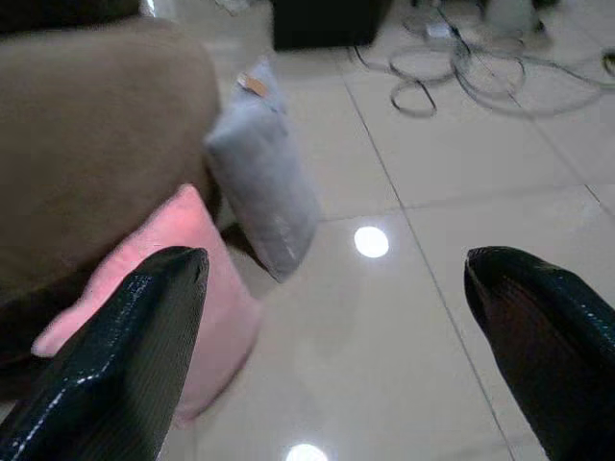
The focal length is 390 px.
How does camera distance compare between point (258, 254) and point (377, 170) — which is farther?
point (377, 170)

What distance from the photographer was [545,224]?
39.09 inches

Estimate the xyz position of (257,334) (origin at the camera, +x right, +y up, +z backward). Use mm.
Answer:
(-100, -220, -807)

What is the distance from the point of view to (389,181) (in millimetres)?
1059

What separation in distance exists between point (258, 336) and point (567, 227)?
0.815 m

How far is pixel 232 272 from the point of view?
0.635m

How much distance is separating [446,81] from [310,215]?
0.811 meters

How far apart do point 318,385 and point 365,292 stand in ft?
0.740

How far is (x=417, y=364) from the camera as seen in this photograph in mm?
781

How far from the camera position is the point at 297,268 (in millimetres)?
893

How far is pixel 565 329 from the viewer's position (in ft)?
0.218

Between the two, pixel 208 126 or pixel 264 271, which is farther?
pixel 264 271

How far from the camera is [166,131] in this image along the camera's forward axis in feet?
2.013

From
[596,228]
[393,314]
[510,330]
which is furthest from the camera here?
[596,228]

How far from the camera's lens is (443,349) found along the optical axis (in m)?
0.802

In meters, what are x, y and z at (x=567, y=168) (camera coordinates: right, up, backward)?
(0.748, 0.169, -1.115)

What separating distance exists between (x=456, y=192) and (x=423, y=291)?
0.322 meters

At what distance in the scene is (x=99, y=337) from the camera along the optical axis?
61 millimetres

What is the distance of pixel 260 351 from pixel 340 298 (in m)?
0.204

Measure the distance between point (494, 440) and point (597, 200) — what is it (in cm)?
72.0

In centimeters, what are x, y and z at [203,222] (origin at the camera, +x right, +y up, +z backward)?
(-14.7, 0.7, -56.2)

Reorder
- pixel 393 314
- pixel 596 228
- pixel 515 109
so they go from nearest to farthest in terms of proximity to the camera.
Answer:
1. pixel 393 314
2. pixel 596 228
3. pixel 515 109

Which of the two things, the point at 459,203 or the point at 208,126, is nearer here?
the point at 208,126
